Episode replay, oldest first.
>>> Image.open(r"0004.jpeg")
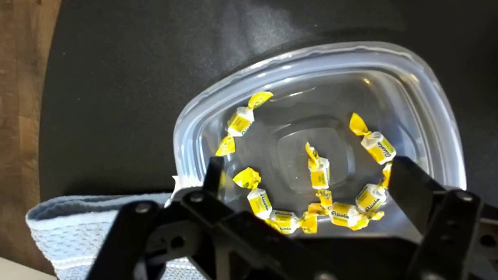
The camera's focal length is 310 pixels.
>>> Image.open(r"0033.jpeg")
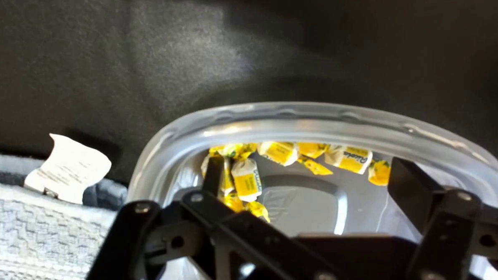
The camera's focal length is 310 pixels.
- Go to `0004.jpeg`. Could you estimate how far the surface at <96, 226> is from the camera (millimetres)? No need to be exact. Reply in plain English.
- 283 mm.
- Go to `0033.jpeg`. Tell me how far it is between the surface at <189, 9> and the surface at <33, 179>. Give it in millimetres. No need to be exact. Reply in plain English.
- My estimate is 124 mm.
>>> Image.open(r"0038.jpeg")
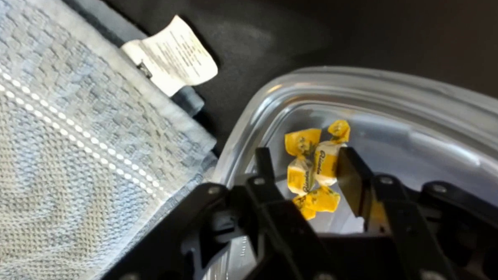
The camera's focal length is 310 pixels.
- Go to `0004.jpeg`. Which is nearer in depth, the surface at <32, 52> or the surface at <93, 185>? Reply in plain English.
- Looks like the surface at <93, 185>.
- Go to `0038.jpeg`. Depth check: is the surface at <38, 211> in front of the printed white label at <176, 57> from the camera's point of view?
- no
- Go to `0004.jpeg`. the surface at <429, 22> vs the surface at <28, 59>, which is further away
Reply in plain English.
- I'd go with the surface at <28, 59>.
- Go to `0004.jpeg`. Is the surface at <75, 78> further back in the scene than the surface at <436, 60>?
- yes
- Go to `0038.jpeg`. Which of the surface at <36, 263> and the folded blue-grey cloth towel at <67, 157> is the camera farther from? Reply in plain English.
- That would be the surface at <36, 263>.
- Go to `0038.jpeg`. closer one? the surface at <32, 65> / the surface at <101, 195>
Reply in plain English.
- The surface at <32, 65> sits closer.
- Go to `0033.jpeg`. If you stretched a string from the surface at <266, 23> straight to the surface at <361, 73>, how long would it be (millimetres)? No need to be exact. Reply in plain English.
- About 56 mm, straight-line.
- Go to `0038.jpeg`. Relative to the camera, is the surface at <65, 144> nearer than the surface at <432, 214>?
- no
